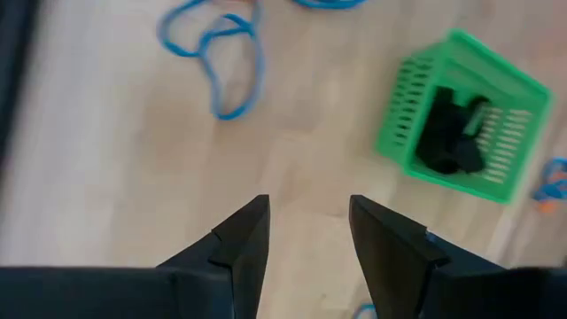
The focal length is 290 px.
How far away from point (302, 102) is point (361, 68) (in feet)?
0.206

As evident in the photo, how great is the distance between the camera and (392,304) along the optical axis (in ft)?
0.248

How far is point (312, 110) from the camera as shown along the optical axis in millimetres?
238

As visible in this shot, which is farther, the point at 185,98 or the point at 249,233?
the point at 185,98

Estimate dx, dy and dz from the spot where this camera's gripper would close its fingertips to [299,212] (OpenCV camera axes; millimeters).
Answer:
(1, 25, 146)

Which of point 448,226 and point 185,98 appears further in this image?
point 448,226

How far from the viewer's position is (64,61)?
0.544ft

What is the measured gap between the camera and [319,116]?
0.792 ft

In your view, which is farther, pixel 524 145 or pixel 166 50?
pixel 524 145

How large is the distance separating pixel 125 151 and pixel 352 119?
18.1 centimetres

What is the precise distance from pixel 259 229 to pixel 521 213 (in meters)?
0.478

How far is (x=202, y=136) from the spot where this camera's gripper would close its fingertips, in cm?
12.6

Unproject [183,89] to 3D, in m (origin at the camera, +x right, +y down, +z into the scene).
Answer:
(-0.070, -0.049, 0.195)

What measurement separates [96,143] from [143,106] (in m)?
0.037

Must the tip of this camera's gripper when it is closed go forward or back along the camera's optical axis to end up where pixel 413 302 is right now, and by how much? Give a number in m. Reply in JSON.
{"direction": "back", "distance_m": 0.043}

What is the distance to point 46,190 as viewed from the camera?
0.581 ft

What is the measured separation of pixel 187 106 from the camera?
199 mm

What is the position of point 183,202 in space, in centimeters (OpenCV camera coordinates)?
(-7.6, 3.0, 21.3)

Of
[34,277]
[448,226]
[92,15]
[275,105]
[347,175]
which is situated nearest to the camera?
[34,277]

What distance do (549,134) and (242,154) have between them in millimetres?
426

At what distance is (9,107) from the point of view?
0.161 metres

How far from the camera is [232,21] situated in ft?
0.646

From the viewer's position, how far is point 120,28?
0.567 ft

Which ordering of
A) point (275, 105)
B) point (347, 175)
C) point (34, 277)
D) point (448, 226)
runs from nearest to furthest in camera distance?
1. point (34, 277)
2. point (275, 105)
3. point (347, 175)
4. point (448, 226)

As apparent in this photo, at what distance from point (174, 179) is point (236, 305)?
0.532 feet

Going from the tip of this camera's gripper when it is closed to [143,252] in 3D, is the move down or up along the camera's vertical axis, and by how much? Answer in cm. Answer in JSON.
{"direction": "down", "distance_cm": 4.7}

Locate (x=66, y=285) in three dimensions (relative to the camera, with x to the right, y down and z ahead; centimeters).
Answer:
(-2.7, 1.5, 3.5)
